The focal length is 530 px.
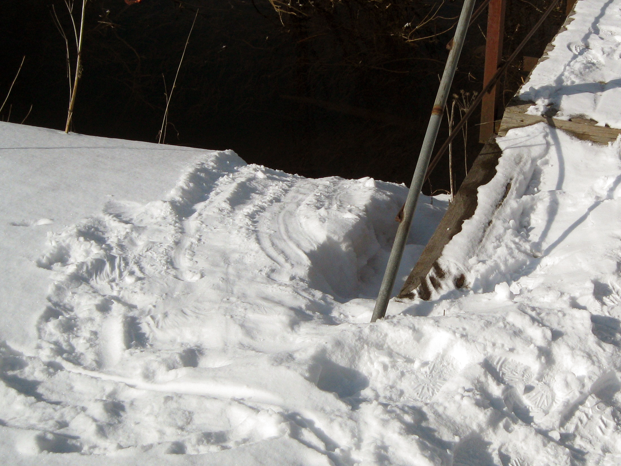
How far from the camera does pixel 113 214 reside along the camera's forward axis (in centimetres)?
262

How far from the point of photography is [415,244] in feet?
10.5

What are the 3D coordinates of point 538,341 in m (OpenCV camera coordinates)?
(0.75, 0.35, 1.78)

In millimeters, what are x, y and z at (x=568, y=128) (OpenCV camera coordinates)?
(1375, -556, 2905)

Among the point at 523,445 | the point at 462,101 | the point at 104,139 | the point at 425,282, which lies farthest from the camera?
the point at 462,101

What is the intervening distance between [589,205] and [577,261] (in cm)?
42

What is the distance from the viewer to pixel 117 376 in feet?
5.80

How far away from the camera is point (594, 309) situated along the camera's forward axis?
1944 mm

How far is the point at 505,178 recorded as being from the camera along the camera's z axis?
2.72 m

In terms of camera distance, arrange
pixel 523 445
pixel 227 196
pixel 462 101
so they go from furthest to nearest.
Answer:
pixel 462 101, pixel 227 196, pixel 523 445

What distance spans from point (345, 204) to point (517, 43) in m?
5.09

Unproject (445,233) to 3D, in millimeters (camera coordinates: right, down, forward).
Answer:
(639, 1, 2555)

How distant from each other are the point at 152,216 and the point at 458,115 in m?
4.39

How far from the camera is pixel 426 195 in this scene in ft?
16.1

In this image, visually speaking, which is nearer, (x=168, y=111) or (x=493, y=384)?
(x=493, y=384)

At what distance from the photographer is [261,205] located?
288 centimetres

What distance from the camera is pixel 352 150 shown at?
5.93 metres

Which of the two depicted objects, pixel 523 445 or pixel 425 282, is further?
pixel 425 282

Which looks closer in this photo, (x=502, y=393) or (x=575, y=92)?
(x=502, y=393)

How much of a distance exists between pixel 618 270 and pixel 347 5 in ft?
19.8

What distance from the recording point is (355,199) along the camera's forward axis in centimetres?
308

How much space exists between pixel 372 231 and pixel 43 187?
1801 mm

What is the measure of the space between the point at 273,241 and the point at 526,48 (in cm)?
580
